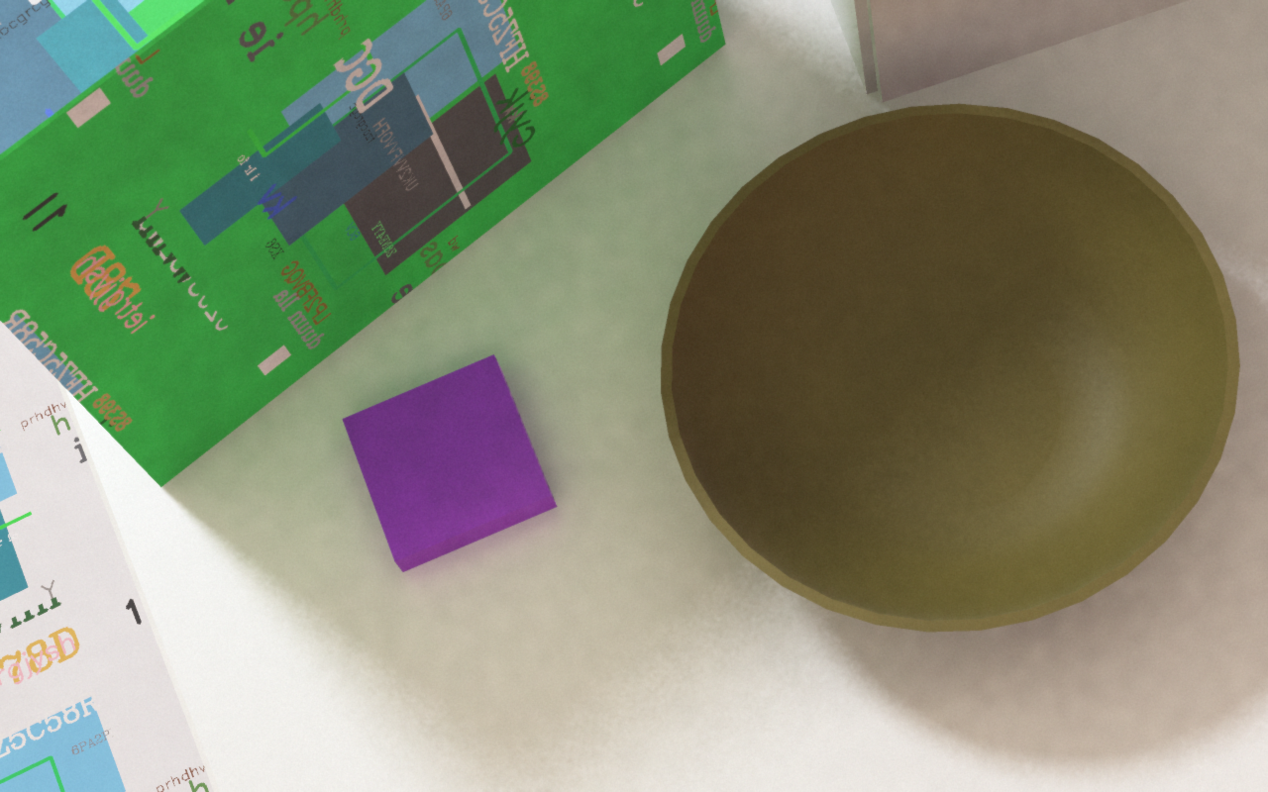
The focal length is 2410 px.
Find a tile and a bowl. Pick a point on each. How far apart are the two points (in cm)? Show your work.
Tile: at (448, 463), depth ≈ 68.0 cm
Bowl: at (950, 367), depth ≈ 67.3 cm
Gap across the image ≈ 14.4 cm
Depth gap = 68.0 - 67.3 = 0.7 cm
Total distance = sqrt(gap across the image^2 + depth gap^2) = sqrt(14.4^2 + 0.7^2) = 14.4 cm
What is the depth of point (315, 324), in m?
0.690
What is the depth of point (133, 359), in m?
0.643
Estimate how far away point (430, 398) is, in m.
0.688
